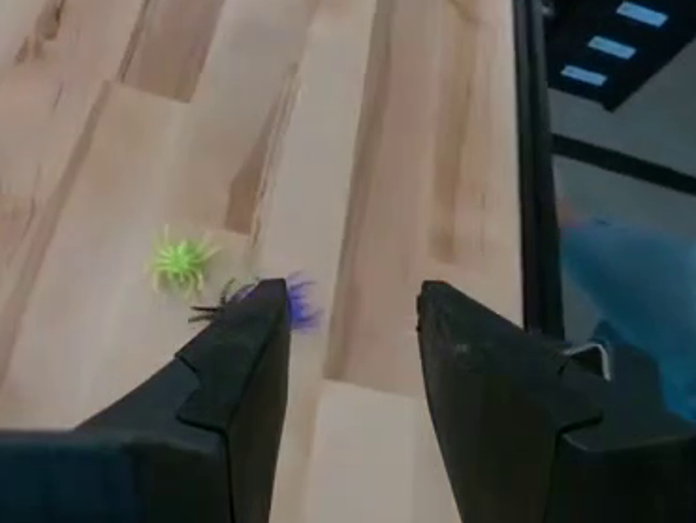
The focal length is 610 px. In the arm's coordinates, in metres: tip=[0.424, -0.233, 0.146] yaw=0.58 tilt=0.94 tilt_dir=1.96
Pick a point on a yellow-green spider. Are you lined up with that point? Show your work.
Yellow-green spider: at (181, 256)
Going straight down, the gripper lands at: (232, 463)
Gap right in the image ≈ -0.029 m
Gap up in the image ≈ 0.084 m
Image right, in the arm's axes = (cos(yaw), sin(yaw)) = (cos(0.58), sin(0.58)) = (0.836, 0.548)
Image up, in the arm's axes = (-sin(yaw), cos(yaw)) = (-0.548, 0.836)
Move = gap right × image right + gap up × image up = -0.029 × (0.836, 0.548) + 0.084 × (-0.548, 0.836) = (-0.070, 0.054) m
Goal = tip + move = (0.424, -0.233) + (-0.070, 0.054) = (0.354, -0.179) m
Length of the move = √((-0.070)² + 0.054²) = 0.088 m
Lined up (within 0.02 m)? 0.088 ≥ 0.02, so no
